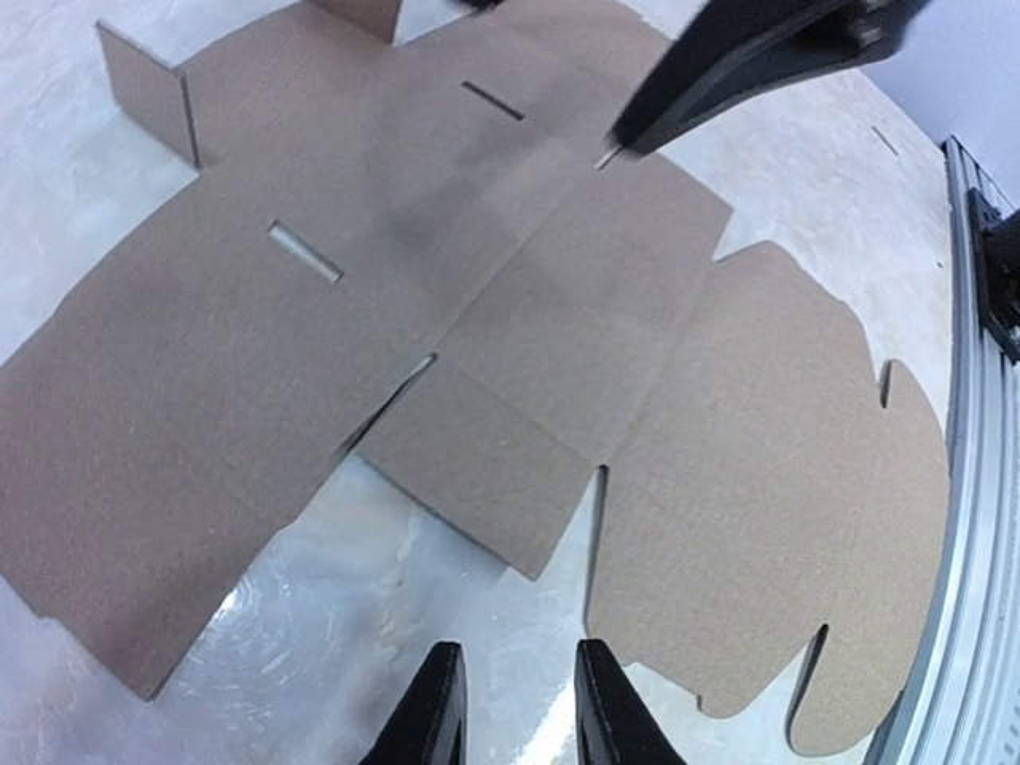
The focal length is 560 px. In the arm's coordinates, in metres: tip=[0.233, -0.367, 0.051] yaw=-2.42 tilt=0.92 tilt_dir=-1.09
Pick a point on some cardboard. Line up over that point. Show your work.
Cardboard: pixel (150, 88)
Where the gripper would land: (466, 651)
Gap right in the picture ≈ -0.120 m
Gap up in the picture ≈ 0.160 m
Picture right, in the arm's axes = (cos(yaw), sin(yaw)) = (cos(-2.42), sin(-2.42)) = (-0.751, -0.661)
Picture up, in the arm's axes = (-sin(yaw), cos(yaw)) = (0.661, -0.751)
Move = gap right × picture right + gap up × picture up = -0.120 × (-0.751, -0.661) + 0.160 × (0.661, -0.751) = (0.196, -0.041) m
New position = tip + move = (0.233, -0.367) + (0.196, -0.041) = (0.429, -0.408) m
Length of the move = √(0.196² + (-0.041)²) = 0.200 m
Already lined up (within 0.02 m)? 0.200 ≥ 0.02, so no
